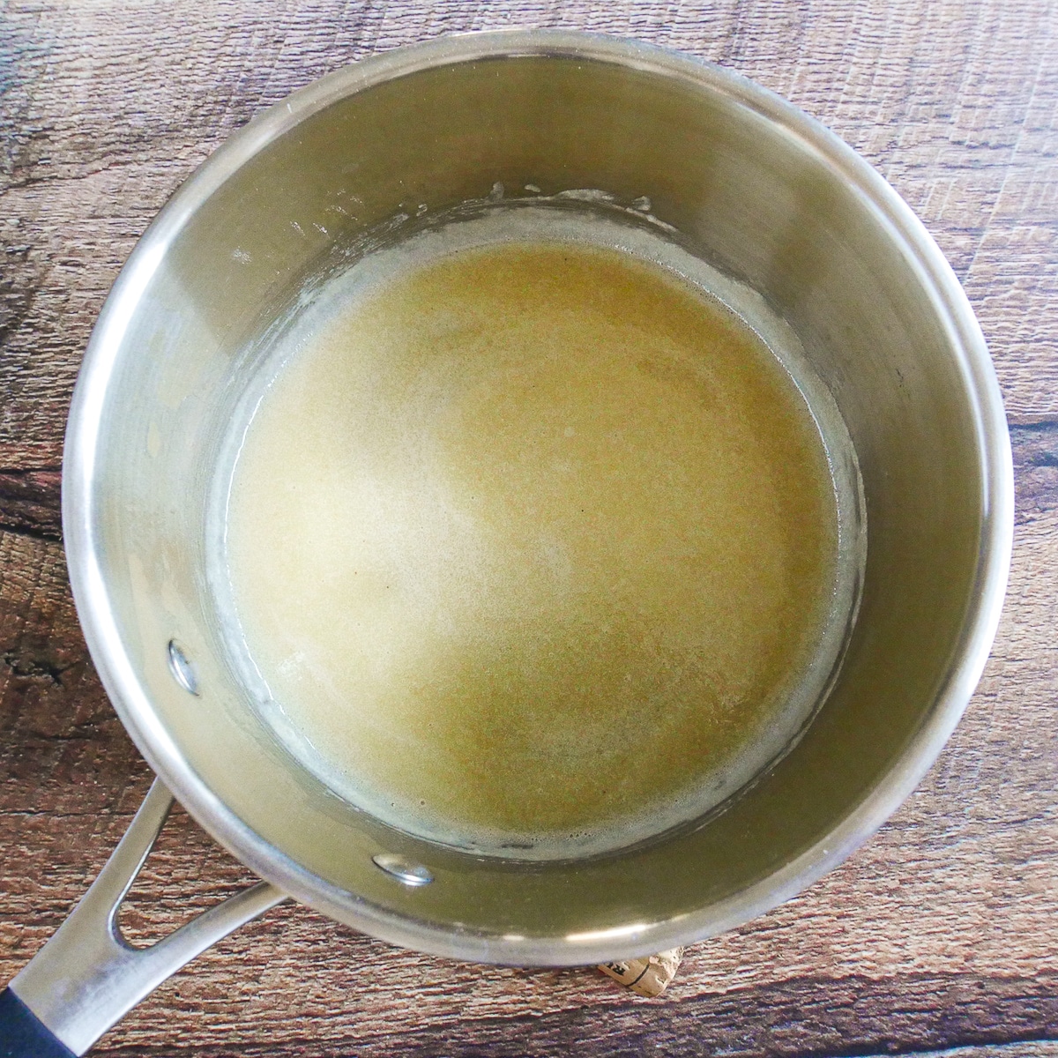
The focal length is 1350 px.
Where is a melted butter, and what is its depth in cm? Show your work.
Location: (535, 549)
Endpoints: (319, 316), (747, 778)
Span in the image = √((747 - 319)² + (778 - 316)²) = 630 px
True span ≈ 15.3 cm
Depth = focal length · true span / span in the image = 1350 · 15.3 / 630 = 32.8 cm
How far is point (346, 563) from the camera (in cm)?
32.7
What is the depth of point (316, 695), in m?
0.324
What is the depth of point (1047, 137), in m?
0.321
